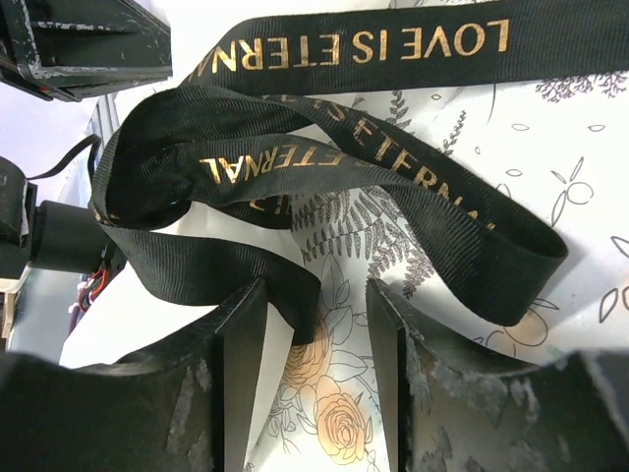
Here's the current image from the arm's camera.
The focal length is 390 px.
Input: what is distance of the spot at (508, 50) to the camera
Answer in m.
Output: 0.122 metres
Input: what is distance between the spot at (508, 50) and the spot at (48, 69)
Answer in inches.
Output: 8.0 inches
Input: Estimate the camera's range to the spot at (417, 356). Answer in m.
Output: 0.077 metres
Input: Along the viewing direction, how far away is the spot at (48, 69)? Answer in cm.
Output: 18.6 centimetres
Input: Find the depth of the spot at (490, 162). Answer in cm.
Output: 13.0 centimetres
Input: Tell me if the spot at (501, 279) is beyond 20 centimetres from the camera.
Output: No
